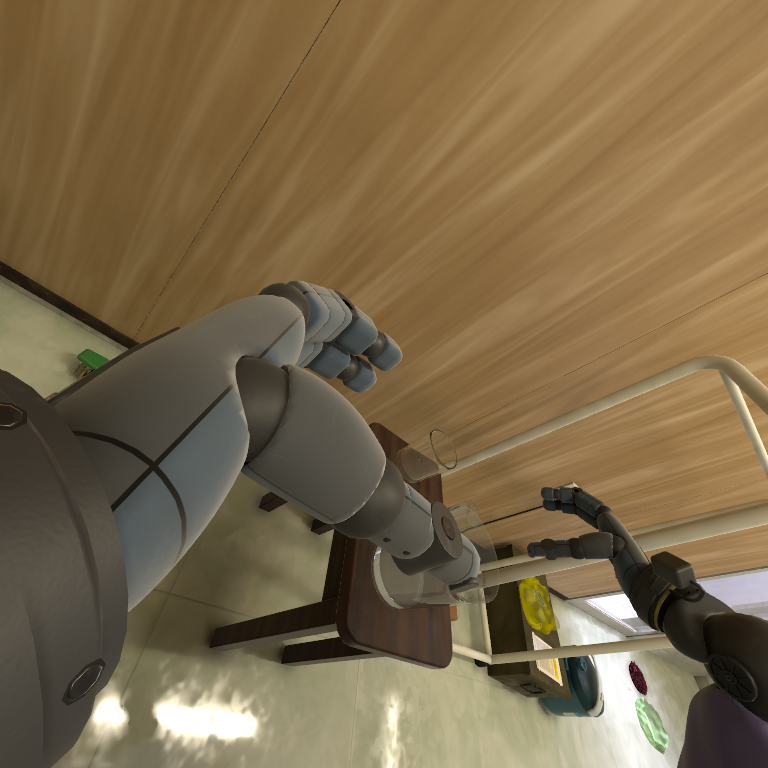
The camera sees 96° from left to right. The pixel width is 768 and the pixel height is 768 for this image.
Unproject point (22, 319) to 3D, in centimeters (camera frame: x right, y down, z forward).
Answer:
(-73.9, -13.2, 70.0)

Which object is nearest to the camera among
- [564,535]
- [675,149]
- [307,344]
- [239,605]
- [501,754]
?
[307,344]

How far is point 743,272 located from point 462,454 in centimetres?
71.1

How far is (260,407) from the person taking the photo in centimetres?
6.8

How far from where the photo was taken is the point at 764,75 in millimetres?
440

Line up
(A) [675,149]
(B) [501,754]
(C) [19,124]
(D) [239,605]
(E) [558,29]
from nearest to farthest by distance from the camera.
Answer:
(E) [558,29], (A) [675,149], (C) [19,124], (D) [239,605], (B) [501,754]

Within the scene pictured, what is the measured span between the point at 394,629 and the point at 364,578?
0.263 feet

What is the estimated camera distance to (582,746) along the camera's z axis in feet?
4.403

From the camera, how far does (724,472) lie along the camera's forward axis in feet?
3.290

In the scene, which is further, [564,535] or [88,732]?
[564,535]

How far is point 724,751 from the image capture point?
0.276m

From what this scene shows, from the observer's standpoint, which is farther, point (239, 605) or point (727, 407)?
point (727, 407)

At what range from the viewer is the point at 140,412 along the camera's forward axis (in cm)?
5.0

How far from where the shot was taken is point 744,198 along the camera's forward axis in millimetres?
533

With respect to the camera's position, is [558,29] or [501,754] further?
[501,754]

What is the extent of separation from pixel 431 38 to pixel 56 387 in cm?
88.0

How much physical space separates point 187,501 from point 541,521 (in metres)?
1.455

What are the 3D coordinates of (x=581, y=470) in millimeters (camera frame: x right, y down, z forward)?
(601, 263, 1042)

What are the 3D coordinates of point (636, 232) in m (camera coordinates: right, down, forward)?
(0.425, -0.255, 0.576)

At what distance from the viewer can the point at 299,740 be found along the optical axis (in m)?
0.689

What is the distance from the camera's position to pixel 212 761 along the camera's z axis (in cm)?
58.5

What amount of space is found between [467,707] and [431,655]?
804 mm

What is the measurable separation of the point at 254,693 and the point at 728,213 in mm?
1202
